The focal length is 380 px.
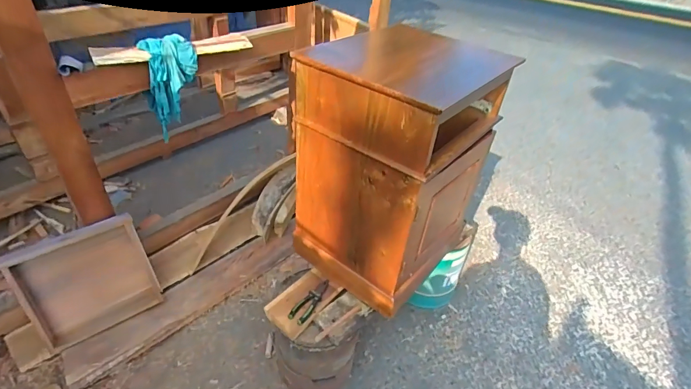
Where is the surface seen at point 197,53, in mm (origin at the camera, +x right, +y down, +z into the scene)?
(-574, -547, 1483)

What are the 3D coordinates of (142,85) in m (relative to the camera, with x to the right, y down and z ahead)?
(-0.754, -0.405, 1.416)

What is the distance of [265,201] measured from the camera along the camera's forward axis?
203.2 centimetres

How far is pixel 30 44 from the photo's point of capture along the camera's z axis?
1.104m

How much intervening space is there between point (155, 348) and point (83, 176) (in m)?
0.728

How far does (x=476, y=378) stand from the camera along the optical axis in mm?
1506

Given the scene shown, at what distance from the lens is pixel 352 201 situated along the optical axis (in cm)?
107.4

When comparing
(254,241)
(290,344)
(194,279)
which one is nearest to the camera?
(290,344)

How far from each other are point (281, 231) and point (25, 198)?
135.6 cm

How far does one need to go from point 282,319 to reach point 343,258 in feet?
0.858

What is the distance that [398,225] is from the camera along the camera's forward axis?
100.3cm

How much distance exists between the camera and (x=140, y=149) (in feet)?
7.839

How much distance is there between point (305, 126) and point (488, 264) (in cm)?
144.8

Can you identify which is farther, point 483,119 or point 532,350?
point 532,350

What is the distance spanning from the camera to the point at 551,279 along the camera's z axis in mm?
2025

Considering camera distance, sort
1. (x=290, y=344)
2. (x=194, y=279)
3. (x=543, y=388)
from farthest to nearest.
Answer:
(x=194, y=279) → (x=543, y=388) → (x=290, y=344)

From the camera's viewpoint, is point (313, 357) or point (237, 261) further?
point (237, 261)

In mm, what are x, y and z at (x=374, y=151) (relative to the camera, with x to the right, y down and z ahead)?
(71, -106, 941)

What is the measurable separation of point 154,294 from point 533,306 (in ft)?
5.642

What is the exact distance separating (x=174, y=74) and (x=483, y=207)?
2.006m

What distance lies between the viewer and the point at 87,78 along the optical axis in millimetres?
1270

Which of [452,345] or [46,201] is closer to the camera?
[452,345]

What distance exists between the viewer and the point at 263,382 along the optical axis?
4.692ft
